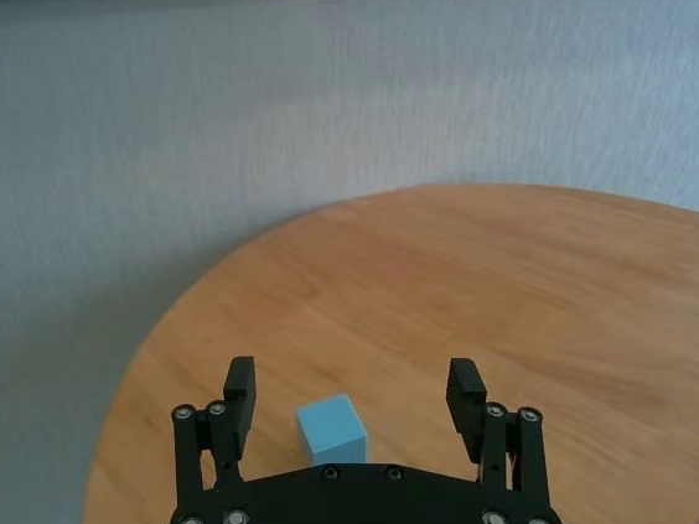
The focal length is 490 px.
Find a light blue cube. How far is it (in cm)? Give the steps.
Location: (334, 436)
Edges: (302, 443), (363, 425)
Size in the image = √((363 - 302)² + (443 - 425)²) = 64 px
True size ≈ 3.3 cm
Distance = focal length · true size / size in the image = 490 · 3.3 / 64 = 25.3 cm
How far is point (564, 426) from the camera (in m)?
0.282
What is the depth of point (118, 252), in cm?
49.3
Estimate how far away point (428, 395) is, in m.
0.307
